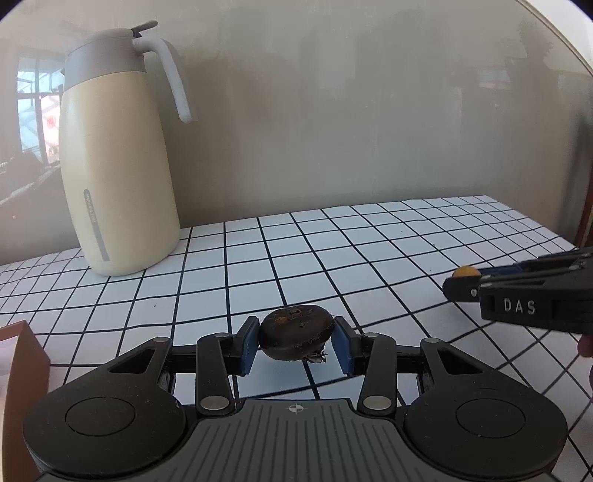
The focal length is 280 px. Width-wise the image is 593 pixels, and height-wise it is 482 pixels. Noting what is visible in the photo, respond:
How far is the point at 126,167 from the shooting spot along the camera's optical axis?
8.86 inches

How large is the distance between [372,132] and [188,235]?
0.32 meters

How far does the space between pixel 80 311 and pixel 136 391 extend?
23.4 cm

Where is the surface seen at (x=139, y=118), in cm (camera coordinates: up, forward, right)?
(13.8, 22.1, -15.7)

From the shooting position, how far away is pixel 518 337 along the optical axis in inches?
6.56

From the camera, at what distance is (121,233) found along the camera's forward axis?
24.3cm

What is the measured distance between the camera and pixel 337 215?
1.275 feet

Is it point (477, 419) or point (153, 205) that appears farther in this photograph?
point (153, 205)

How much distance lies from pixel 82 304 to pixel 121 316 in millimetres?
63

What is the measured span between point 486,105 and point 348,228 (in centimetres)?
42.5

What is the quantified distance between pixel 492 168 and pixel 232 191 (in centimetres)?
54.2

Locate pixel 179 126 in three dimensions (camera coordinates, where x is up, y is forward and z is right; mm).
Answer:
(178, 330, -162)

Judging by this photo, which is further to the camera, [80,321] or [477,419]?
[80,321]

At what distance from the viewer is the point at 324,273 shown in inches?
10.42

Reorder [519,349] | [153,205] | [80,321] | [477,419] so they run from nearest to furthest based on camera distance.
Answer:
[477,419] → [519,349] → [80,321] → [153,205]

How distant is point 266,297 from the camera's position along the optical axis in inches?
9.27

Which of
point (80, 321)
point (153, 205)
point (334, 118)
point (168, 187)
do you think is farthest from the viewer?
point (334, 118)

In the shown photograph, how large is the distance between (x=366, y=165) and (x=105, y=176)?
1.208 feet

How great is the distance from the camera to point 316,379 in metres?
0.16

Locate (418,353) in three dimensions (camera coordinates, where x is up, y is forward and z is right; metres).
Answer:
(-0.036, 0.091, 0.045)

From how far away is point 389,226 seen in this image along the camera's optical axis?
349 millimetres

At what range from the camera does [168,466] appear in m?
0.04

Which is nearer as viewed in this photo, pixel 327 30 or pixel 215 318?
pixel 215 318
